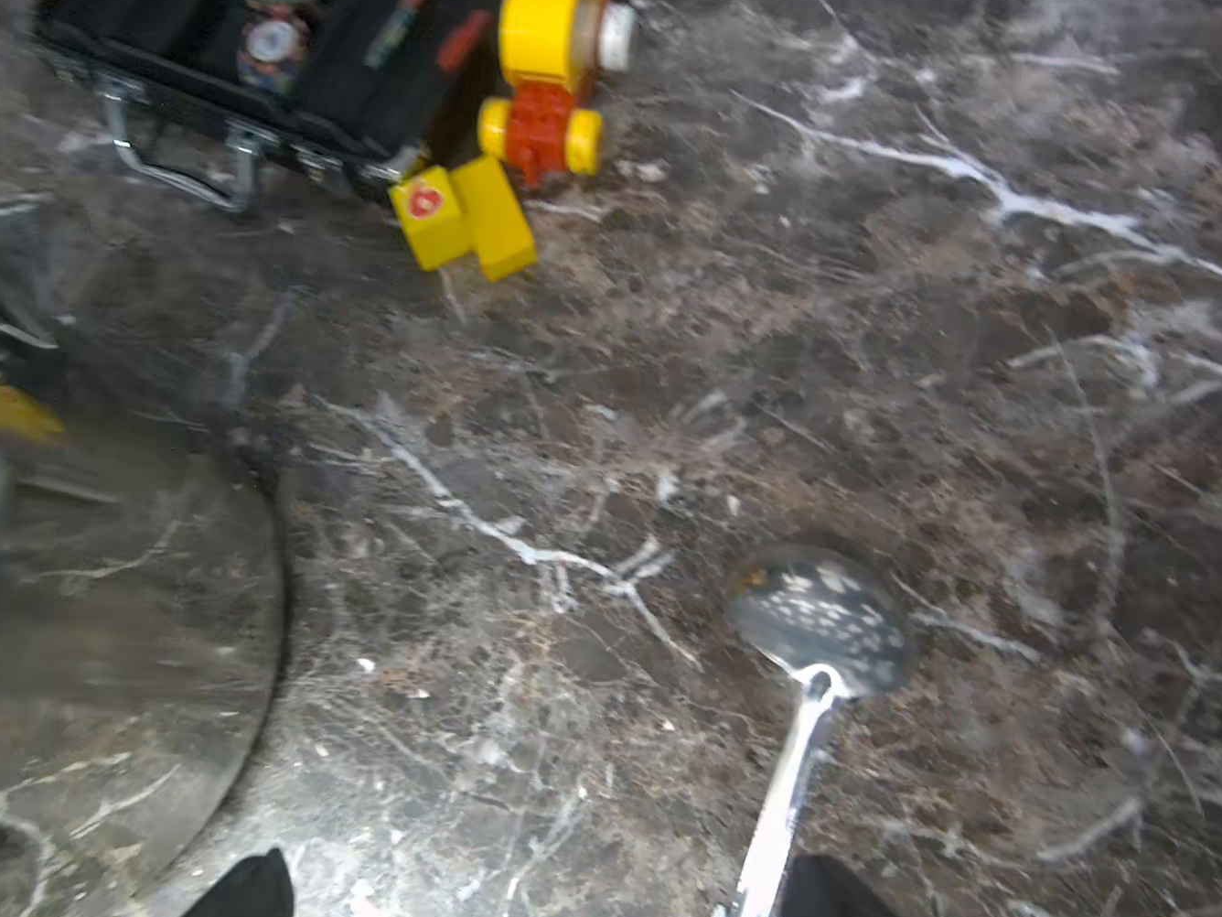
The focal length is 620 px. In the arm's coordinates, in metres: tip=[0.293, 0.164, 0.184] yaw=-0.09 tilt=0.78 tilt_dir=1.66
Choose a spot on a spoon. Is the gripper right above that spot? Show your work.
Spoon: at (782, 791)
Spot straight below the gripper: (605, 790)
Gap right in the picture ≈ 0.066 m
Gap up in the picture ≈ 0.003 m
Picture right, in the arm's axes = (cos(yaw), sin(yaw)) = (cos(-0.09), sin(-0.09)) = (0.996, -0.090)
Picture up, in the arm's axes = (-sin(yaw), cos(yaw)) = (0.090, 0.996)
Move = gap right · picture right + gap up · picture up = 0.066 · (0.996, -0.090) + 0.003 · (0.090, 0.996) = (0.066, -0.003) m
Target = tip + move = (0.293, 0.164) + (0.066, -0.003) = (0.359, 0.161) m
Distance to move = √(0.066² + (-0.003)²) = 0.066 m
Lined up (within 0.02 m)? 0.066 ≥ 0.02, so no
